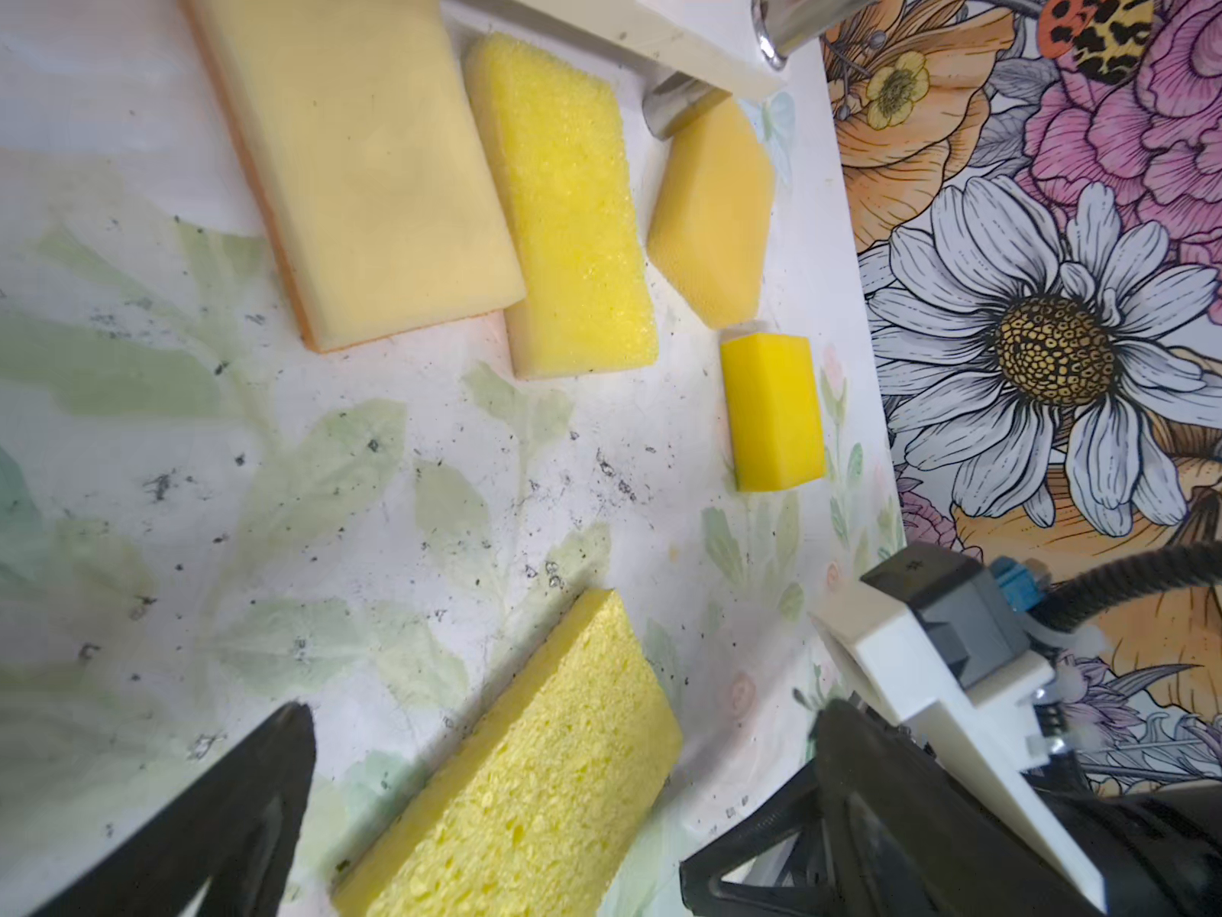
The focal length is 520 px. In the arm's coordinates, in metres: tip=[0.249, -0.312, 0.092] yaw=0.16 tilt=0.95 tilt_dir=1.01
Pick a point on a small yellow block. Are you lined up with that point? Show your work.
Small yellow block: at (777, 431)
Spot straight below the gripper: (375, 668)
Gap right in the image ≈ 0.215 m
Gap up in the image ≈ 0.094 m
Image right, in the arm's axes = (cos(yaw), sin(yaw)) = (cos(0.16), sin(0.16)) = (0.987, 0.159)
Image up, in the arm's axes = (-sin(yaw), cos(yaw)) = (-0.159, 0.987)
Move = gap right · image right + gap up · image up = 0.215 · (0.987, 0.159) + 0.094 · (-0.159, 0.987) = (0.197, 0.127) m
Goal = tip + move = (0.249, -0.312) + (0.197, 0.127) = (0.446, -0.185) m
Length of the move = √(0.197² + 0.127²) = 0.234 m
Lined up (within 0.02 m)? 0.234 ≥ 0.02, so no
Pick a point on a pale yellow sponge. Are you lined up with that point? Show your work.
Pale yellow sponge: at (512, 838)
Spot straight below the gripper: (375, 668)
Gap right in the image ≈ 0.043 m
Gap up in the image ≈ -0.053 m
Image right, in the arm's axes = (cos(yaw), sin(yaw)) = (cos(0.16), sin(0.16)) = (0.987, 0.159)
Image up, in the arm's axes = (-sin(yaw), cos(yaw)) = (-0.159, 0.987)
Move = gap right · image right + gap up · image up = 0.043 · (0.987, 0.159) + (-0.053) · (-0.159, 0.987) = (0.051, -0.045) m
Goal = tip + move = (0.249, -0.312) + (0.051, -0.045) = (0.300, -0.357) m
Length of the move = √(0.051² + (-0.045)²) = 0.068 m
Lined up (within 0.02 m)? 0.068 ≥ 0.02, so no
